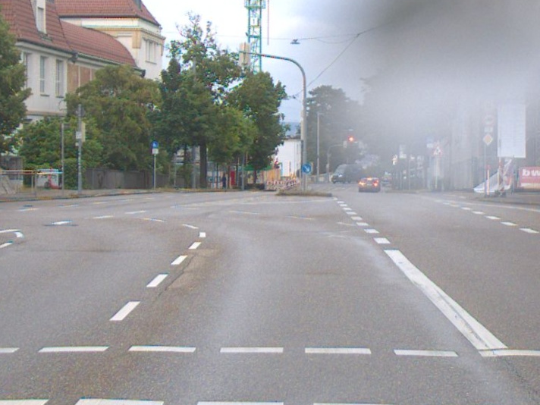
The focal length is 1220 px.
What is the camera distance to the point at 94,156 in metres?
68.2

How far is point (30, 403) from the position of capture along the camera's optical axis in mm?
7520

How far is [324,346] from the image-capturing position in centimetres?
973

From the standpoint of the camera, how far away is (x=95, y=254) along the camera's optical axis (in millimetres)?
19541

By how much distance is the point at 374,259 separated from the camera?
1831cm

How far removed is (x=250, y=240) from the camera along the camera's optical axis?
73.5 ft

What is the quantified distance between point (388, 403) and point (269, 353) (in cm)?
198

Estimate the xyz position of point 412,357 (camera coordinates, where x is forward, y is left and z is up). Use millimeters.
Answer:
(9344, -1085, -1123)

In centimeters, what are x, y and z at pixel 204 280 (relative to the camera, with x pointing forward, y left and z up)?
(1497, 79, -91)

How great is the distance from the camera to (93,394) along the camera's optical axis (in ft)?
25.7

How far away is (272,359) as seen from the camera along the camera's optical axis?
30.1 feet

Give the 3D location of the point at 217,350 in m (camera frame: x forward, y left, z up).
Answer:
(9.59, 0.41, -1.09)

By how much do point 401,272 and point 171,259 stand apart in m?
3.94

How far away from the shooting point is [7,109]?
59.7 m
